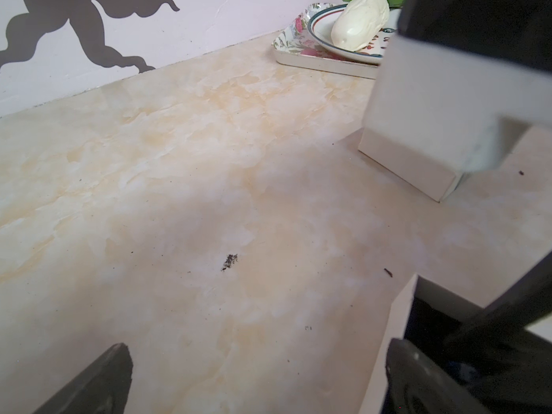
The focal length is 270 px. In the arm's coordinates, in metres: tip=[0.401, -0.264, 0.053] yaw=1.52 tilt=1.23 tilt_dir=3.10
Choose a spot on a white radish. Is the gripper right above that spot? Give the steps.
White radish: pixel (365, 16)
Going straight down, the gripper lands at: (259, 386)
Gap right in the image: about 0.131 m
Gap up in the image: about 0.341 m
Image right, in the arm's axes = (cos(yaw), sin(yaw)) = (cos(1.52), sin(1.52)) = (0.051, 0.999)
Image up, in the arm's axes = (-sin(yaw), cos(yaw)) = (-0.999, 0.051)
Move = gap right * image right + gap up * image up = 0.131 * (0.051, 0.999) + 0.341 * (-0.999, 0.051) = (-0.334, 0.148) m
Target = tip + move = (0.401, -0.264) + (-0.334, 0.148) = (0.067, -0.116) m
Distance to move = sqrt((-0.334)^2 + 0.148^2) = 0.365 m
Lined up (within 0.02 m)? 0.365 >= 0.02, so no
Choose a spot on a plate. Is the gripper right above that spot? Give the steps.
Plate: pixel (322, 21)
Going straight down, the gripper lands at: (259, 386)
Gap right in the image: about 0.093 m
Gap up in the image: about 0.398 m
Image right, in the arm's axes = (cos(yaw), sin(yaw)) = (cos(1.52), sin(1.52)) = (0.051, 0.999)
Image up, in the arm's axes = (-sin(yaw), cos(yaw)) = (-0.999, 0.051)
Move = gap right * image right + gap up * image up = 0.093 * (0.051, 0.999) + 0.398 * (-0.999, 0.051) = (-0.393, 0.113) m
Target = tip + move = (0.401, -0.264) + (-0.393, 0.113) = (0.008, -0.151) m
Distance to move = sqrt((-0.393)^2 + 0.113^2) = 0.409 m
Lined up (within 0.02 m)? 0.409 >= 0.02, so no
